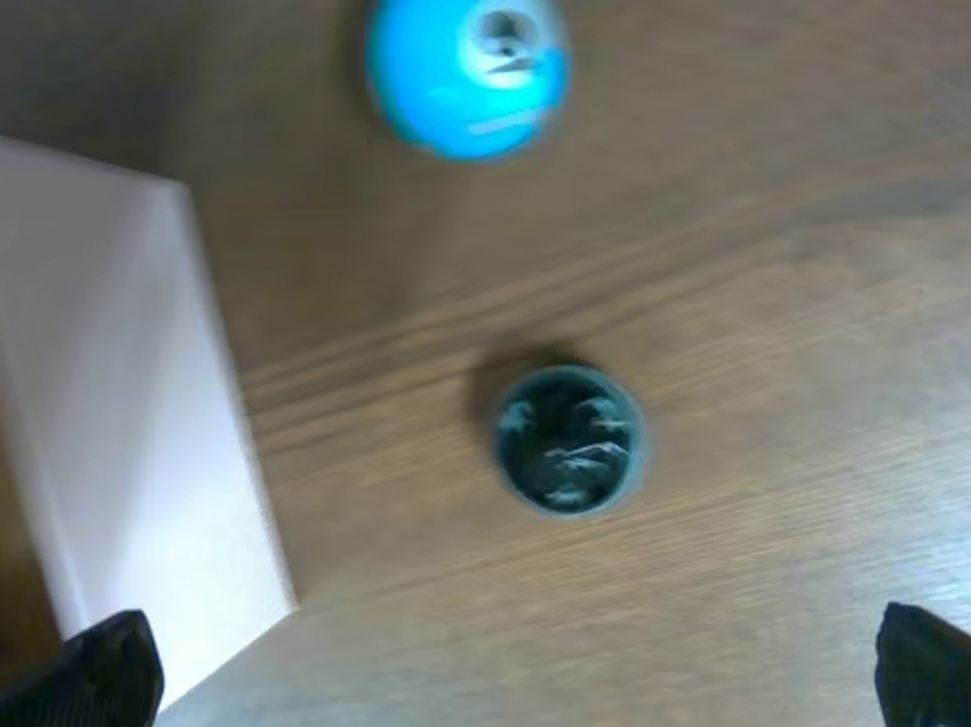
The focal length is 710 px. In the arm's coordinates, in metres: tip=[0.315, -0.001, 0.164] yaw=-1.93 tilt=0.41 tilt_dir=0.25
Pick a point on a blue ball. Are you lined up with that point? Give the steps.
Blue ball: pixel (468, 55)
Going straight down, the gripper lands at: (609, 454)
Offset right in the image ≈ -0.039 m
Offset up in the image ≈ 0.120 m
Image right, in the arm's axes = (cos(yaw), sin(yaw)) = (cos(-1.93), sin(-1.93)) = (-0.352, -0.936)
Image up, in the arm's axes = (-sin(yaw), cos(yaw)) = (0.936, -0.352)
Move = offset right × image right + offset up × image up = -0.039 × (-0.352, -0.936) + 0.120 × (0.936, -0.352) = (0.126, -0.006) m
Target = tip + move = (0.315, -0.001) + (0.126, -0.006) = (0.441, -0.007) m
Distance to move = √(0.126² + (-0.006)²) = 0.126 m
Lined up (within 0.02 m)? 0.126 ≥ 0.02, so no
